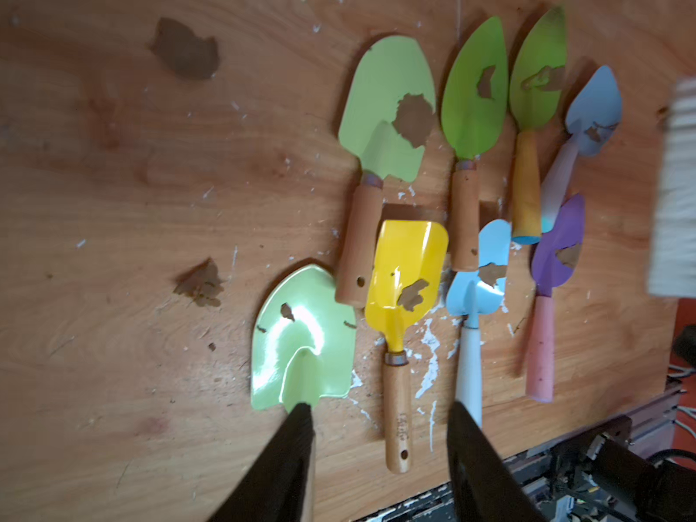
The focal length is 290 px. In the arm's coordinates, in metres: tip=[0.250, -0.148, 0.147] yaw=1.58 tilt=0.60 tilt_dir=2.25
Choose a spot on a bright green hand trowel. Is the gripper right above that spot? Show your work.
Bright green hand trowel: at (305, 329)
Spot straight below the gripper: (290, 311)
Offset right in the image ≈ 0.011 m
Offset up in the image ≈ -0.015 m
Image right, in the arm's axes = (cos(yaw), sin(yaw)) = (cos(1.58), sin(1.58)) = (-0.009, 1.000)
Image up, in the arm's axes = (-sin(yaw), cos(yaw)) = (-1.000, -0.009)
Move = offset right · image right + offset up · image up = 0.011 · (-0.009, 1.000) + (-0.015) · (-1.000, -0.009) = (0.015, 0.011) m
New position = tip + move = (0.250, -0.148) + (0.015, 0.011) = (0.265, -0.137) m
Distance to move = √(0.015² + 0.011²) = 0.019 m
Lined up (within 0.02 m)? 0.019 < 0.02, so yes
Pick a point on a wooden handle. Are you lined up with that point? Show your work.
Wooden handle: at (464, 178)
Spot straight below the gripper: (290, 311)
Offset right in the image ≈ 0.143 m
Offset up in the image ≈ 0.092 m
Image right, in the arm's axes = (cos(yaw), sin(yaw)) = (cos(1.58), sin(1.58)) = (-0.009, 1.000)
Image up, in the arm's axes = (-sin(yaw), cos(yaw)) = (-1.000, -0.009)
Move = offset right · image right + offset up · image up = 0.143 · (-0.009, 1.000) + 0.092 · (-1.000, -0.009) = (-0.093, 0.142) m
New position = tip + move = (0.250, -0.148) + (-0.093, 0.142) = (0.157, -0.006) m
Distance to move = √((-0.093)² + 0.142²) = 0.170 m
Lined up (within 0.02 m)? 0.170 ≥ 0.02, so no
